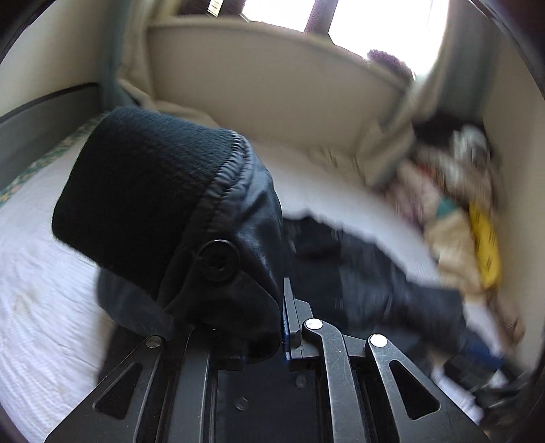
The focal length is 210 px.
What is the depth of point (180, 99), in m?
0.721
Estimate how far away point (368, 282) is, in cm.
34.9
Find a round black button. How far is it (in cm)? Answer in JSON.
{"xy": [218, 260], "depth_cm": 5.7}
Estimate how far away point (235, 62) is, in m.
0.639
